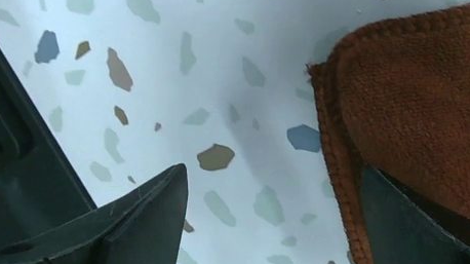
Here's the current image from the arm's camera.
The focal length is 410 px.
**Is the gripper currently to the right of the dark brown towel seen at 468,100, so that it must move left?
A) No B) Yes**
A

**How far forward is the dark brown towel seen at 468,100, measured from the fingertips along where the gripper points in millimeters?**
14 mm.

